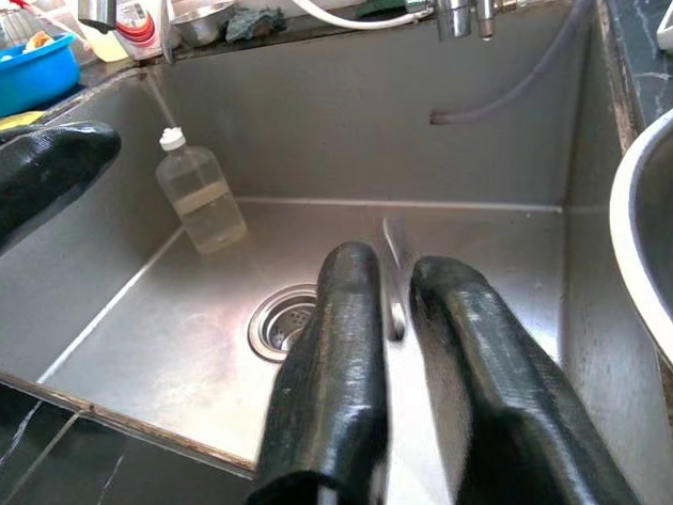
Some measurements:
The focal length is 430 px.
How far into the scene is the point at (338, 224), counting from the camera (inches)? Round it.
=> ~22 inches
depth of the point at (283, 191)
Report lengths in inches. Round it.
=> ~24 inches
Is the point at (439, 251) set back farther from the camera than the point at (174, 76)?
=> no
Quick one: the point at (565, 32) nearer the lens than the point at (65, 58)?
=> yes
